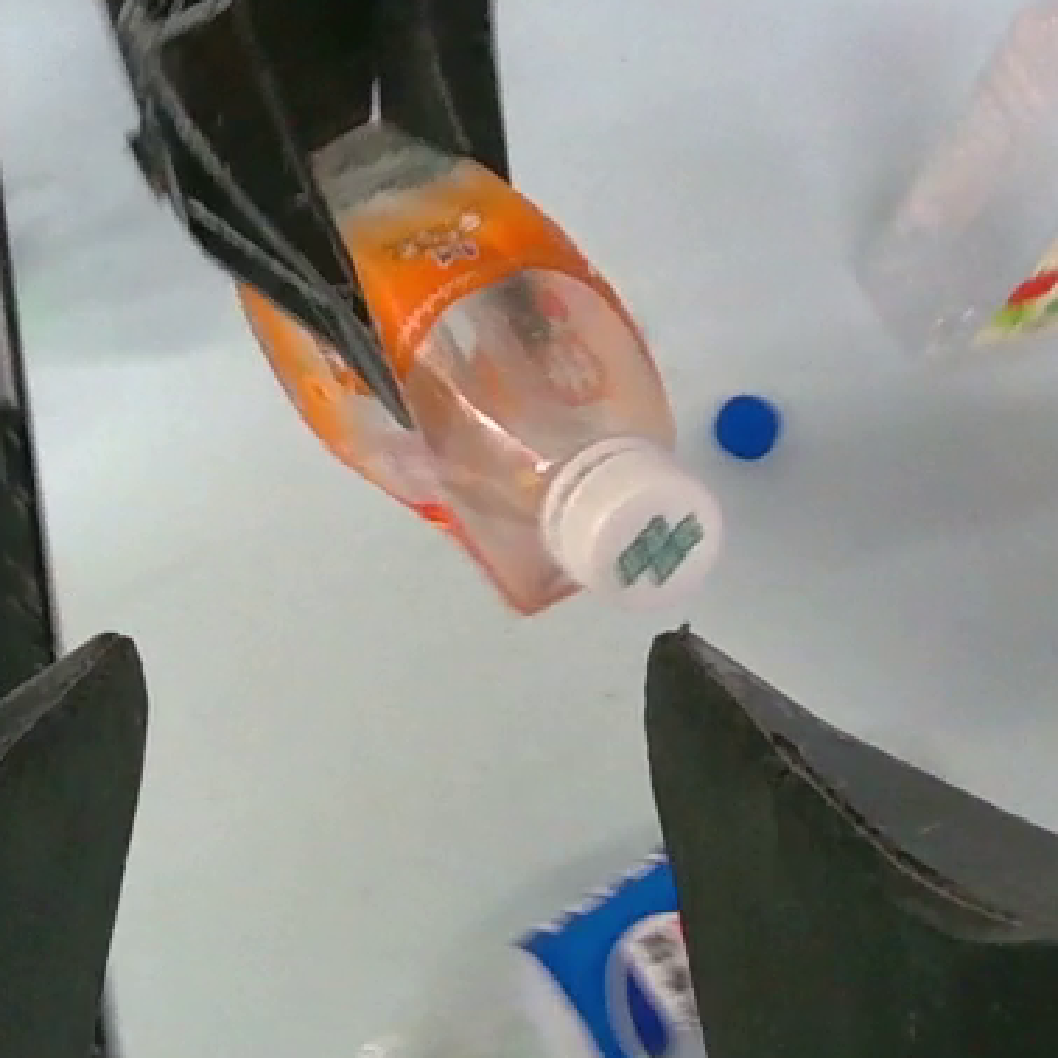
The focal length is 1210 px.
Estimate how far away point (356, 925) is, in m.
0.455
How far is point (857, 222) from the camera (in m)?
0.654
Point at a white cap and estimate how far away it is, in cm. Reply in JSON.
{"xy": [628, 508], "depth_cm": 22.0}
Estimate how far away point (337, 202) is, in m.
0.273
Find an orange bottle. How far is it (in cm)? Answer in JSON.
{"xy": [538, 471], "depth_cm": 23.6}
